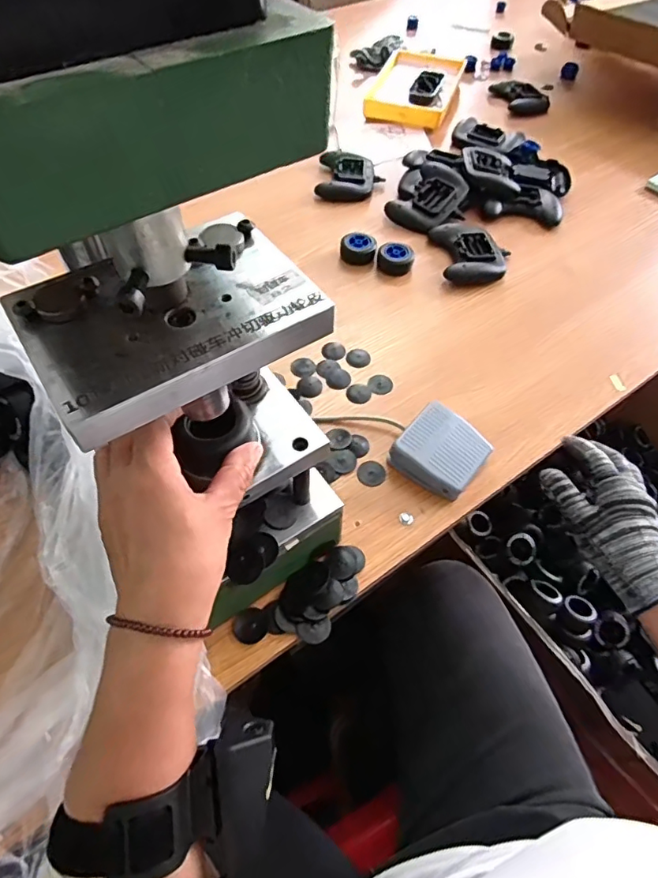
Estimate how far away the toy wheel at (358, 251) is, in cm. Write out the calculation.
Endpoints: (339, 249), (377, 249)
True size ≈ 5.5 cm
Size in the image = 377 − 339 = 38 px
Focal length ≈ 510 px
Distance = focal length × true size ÷ size in the image = 510 × 5.5 ÷ 38 = 73.8 cm
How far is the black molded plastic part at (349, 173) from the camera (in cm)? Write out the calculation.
Endpoints: (318, 183), (381, 182)
True size ≈ 10.6 cm
Size in the image = √((381 − 318)² + (183 − 182)²) = 63 px
Distance = focal length × true size ÷ size in the image = 510 × 10.6 ÷ 63 = 85.8 cm
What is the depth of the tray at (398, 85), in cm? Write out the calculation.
Endpoints: (373, 82), (455, 96)
True size ≈ 17.0 cm
Size in the image = √((455 − 373)² + (96 − 82)²) = 83 px
Distance = focal length × true size ÷ size in the image = 510 × 17.0 ÷ 83 = 104.5 cm
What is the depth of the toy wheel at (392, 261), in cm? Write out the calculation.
Endpoints: (376, 259), (414, 259)
True size ≈ 5.6 cm
Size in the image = 414 − 376 = 38 px
Distance = focal length × true size ÷ size in the image = 510 × 5.6 ÷ 38 = 75.2 cm
